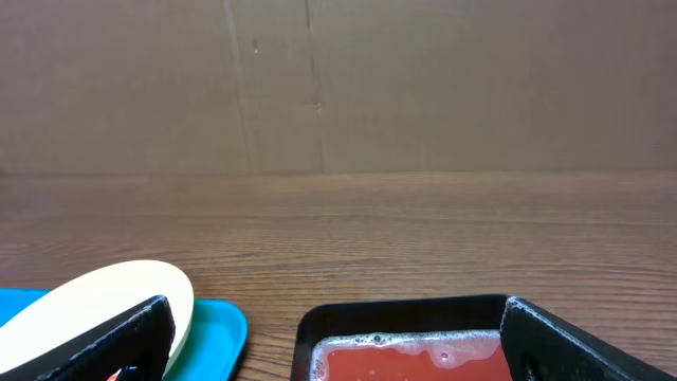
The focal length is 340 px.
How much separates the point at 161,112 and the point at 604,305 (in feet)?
2.42

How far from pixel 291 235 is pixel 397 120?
27.5 centimetres

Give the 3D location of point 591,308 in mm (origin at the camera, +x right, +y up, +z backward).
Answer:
(234, -109, -309)

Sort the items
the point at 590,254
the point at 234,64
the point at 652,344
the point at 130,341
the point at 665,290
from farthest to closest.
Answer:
1. the point at 234,64
2. the point at 590,254
3. the point at 665,290
4. the point at 652,344
5. the point at 130,341

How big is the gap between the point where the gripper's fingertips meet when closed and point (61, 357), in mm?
60

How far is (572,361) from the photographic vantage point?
69mm

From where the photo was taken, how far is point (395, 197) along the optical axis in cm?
54.2

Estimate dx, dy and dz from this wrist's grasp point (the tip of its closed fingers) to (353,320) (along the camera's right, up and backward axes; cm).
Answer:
(1.6, -7.9, -20.2)

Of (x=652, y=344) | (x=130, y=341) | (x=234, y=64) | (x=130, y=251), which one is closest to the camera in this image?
(x=130, y=341)

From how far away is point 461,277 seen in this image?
363mm

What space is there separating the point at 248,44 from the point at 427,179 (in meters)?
0.39

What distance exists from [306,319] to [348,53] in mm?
434

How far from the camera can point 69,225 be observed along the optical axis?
0.56 m

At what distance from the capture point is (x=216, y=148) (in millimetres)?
680

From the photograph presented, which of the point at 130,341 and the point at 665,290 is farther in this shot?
the point at 665,290

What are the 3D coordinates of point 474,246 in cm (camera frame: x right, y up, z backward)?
(16.7, -6.8, -41.0)

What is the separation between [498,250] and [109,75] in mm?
741

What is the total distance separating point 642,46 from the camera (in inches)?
19.20

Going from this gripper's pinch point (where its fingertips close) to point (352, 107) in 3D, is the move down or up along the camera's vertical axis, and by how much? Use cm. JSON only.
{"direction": "up", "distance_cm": 17.7}

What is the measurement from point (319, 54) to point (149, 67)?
0.33 meters

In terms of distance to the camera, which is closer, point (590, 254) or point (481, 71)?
point (590, 254)

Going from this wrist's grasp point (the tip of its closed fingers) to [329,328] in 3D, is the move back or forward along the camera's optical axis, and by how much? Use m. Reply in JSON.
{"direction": "forward", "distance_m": 0.202}

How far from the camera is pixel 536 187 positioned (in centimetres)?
52.6

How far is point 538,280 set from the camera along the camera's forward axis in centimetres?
34.7

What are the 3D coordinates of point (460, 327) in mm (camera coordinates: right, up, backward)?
(107, -118, -291)

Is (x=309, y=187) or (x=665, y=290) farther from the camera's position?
(x=309, y=187)

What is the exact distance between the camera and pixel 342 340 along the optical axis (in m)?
0.30
